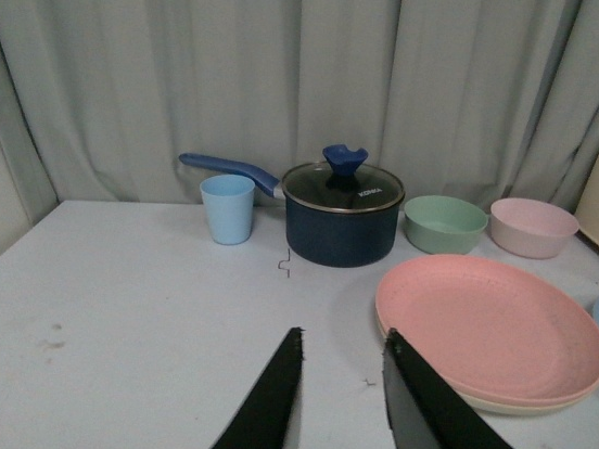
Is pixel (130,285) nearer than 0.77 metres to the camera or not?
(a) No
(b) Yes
(b)
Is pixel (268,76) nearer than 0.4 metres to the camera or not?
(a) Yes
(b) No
(b)
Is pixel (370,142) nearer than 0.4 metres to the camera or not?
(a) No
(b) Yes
(a)
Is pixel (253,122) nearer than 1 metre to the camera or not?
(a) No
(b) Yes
(b)
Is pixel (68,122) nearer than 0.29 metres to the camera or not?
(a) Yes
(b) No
(b)
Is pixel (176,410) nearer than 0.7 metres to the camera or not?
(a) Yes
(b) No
(a)
